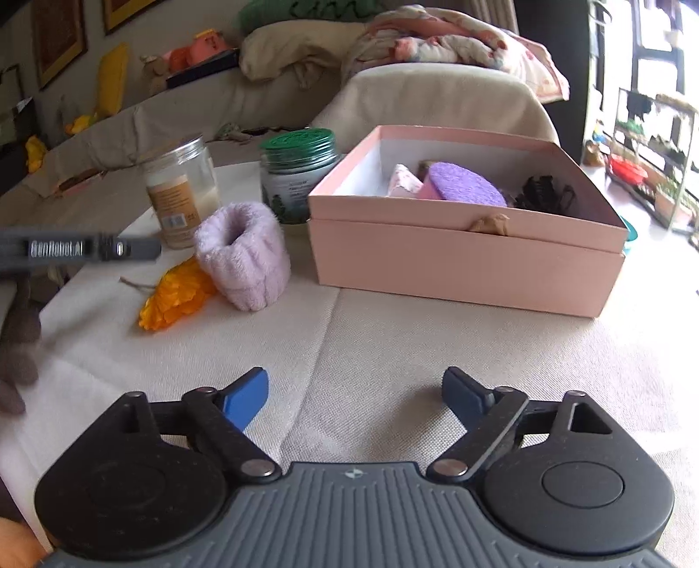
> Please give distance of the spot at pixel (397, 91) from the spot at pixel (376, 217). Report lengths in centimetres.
29.2
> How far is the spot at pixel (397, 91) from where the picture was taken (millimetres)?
364
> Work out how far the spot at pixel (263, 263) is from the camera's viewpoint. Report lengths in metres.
0.194
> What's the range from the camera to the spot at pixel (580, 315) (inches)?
7.0
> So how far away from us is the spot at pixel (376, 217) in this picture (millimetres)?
180
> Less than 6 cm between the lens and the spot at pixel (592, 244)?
nope
